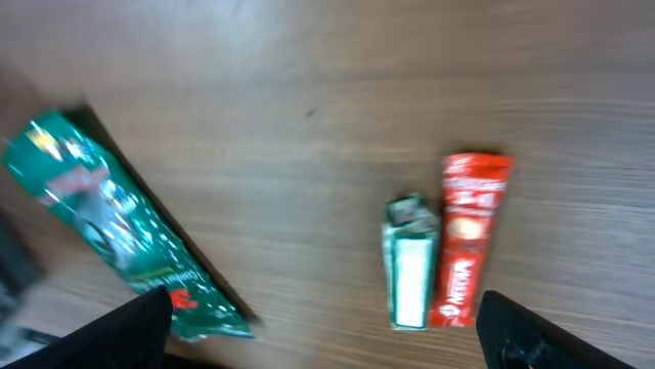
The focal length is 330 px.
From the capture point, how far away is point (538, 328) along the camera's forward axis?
0.07 meters

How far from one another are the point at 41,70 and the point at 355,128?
0.25m

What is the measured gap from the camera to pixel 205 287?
343mm

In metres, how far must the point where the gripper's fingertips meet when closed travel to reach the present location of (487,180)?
0.14

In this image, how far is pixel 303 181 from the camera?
9.47 inches

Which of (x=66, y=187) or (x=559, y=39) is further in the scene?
(x=66, y=187)

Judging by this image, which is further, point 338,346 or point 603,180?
point 338,346

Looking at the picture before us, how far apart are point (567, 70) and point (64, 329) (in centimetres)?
81.5

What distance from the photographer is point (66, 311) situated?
21.60 inches

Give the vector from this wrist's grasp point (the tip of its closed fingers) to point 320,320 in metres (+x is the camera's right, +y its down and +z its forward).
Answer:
(-0.003, 0.103, 0.239)

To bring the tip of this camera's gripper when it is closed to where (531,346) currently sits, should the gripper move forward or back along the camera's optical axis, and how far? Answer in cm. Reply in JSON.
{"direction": "back", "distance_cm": 2.4}

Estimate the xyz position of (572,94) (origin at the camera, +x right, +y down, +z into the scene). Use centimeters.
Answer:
(12.0, -4.3, 16.0)

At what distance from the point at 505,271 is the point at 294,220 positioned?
0.16m

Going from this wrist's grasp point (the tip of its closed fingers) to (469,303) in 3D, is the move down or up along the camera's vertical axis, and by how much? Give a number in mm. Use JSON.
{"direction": "down", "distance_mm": 55}

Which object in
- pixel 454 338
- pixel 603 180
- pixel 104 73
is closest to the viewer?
pixel 603 180

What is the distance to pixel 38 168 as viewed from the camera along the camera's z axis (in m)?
0.30

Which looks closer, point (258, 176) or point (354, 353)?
point (258, 176)

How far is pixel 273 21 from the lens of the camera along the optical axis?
184 millimetres

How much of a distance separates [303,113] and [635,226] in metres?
0.20

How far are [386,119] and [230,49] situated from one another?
0.339ft

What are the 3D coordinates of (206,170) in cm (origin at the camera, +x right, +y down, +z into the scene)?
(-9.4, -1.0, 26.5)

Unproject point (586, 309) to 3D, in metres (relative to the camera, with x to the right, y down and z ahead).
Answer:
(0.181, 0.087, 0.227)

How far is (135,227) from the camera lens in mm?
315

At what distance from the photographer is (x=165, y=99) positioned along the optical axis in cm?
23.8

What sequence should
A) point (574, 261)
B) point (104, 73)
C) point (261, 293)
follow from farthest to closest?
point (261, 293), point (104, 73), point (574, 261)

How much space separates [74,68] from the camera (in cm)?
24.8

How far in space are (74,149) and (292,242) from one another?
20.0 centimetres
